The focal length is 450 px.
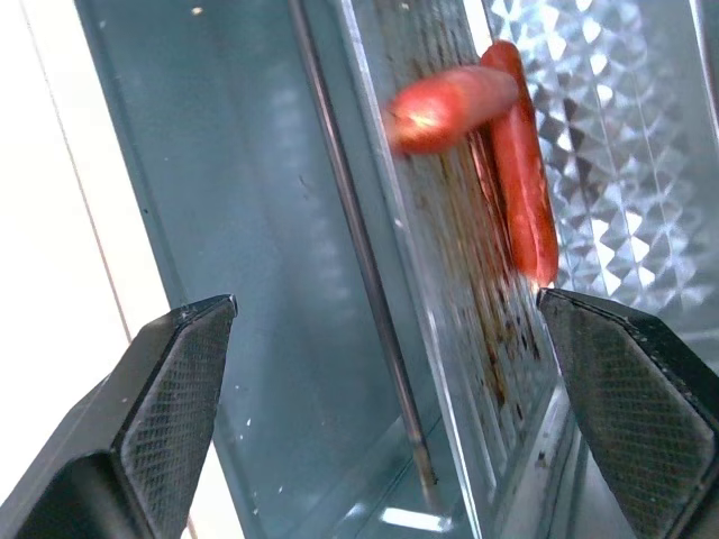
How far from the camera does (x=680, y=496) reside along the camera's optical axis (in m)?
0.060

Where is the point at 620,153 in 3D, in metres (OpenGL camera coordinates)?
(0.121, 0.053, -0.199)

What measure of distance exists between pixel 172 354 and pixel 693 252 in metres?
0.215

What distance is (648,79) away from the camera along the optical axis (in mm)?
187

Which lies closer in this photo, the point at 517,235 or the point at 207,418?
the point at 207,418

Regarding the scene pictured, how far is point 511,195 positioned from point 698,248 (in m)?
0.091

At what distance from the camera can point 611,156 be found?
0.201 meters

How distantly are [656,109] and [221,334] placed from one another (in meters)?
0.202

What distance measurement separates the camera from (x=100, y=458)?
0.181 ft

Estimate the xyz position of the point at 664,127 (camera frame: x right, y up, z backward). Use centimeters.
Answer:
(13.3, 6.1, -18.8)

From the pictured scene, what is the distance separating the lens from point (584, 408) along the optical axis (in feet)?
0.273

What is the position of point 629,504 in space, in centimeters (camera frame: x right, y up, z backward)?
(4.4, -3.8, -7.0)

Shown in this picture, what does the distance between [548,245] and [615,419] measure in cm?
10.7

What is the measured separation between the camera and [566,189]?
0.213 metres

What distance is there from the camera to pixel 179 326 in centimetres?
7.5

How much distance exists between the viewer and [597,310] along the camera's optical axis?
81 millimetres

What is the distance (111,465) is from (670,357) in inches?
3.17

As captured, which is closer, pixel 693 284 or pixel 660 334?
pixel 660 334

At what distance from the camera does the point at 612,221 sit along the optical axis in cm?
20.5

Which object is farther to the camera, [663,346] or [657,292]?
[657,292]

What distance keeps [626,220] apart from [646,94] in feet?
0.179
